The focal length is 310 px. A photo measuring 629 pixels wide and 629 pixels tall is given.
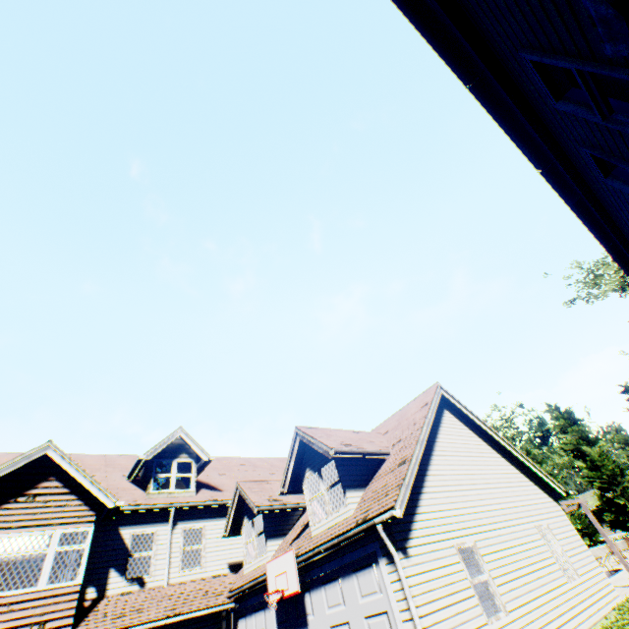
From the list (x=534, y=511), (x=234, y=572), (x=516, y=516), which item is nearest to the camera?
(x=516, y=516)

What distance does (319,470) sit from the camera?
10609mm

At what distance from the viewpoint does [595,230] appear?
7.11 m

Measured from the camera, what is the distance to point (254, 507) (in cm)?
1220

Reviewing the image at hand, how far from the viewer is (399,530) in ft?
25.4

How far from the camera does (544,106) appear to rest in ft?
14.8

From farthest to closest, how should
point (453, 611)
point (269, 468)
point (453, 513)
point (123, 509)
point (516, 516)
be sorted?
1. point (269, 468)
2. point (123, 509)
3. point (516, 516)
4. point (453, 513)
5. point (453, 611)

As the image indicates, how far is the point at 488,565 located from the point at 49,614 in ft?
42.5

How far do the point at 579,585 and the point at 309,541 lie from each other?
8944mm

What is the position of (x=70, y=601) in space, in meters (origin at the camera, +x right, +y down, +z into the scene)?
(-7.64, 9.00, 9.84)

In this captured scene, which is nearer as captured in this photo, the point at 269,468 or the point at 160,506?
the point at 160,506

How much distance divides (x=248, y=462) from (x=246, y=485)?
29.0 feet

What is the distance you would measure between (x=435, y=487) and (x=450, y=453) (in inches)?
80.6

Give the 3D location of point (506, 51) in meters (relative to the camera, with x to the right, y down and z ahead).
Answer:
(2.40, -3.28, 3.92)

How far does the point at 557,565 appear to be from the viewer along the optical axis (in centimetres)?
1030

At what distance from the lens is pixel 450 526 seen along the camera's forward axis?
28.9 ft

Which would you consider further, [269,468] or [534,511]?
[269,468]

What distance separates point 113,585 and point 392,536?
10900 mm

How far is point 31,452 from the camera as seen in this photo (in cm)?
1126

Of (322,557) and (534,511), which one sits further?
(534,511)

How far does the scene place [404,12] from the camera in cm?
372

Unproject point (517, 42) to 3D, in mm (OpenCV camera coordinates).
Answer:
(2304, -3085, 3570)

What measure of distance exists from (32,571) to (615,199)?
28493 mm
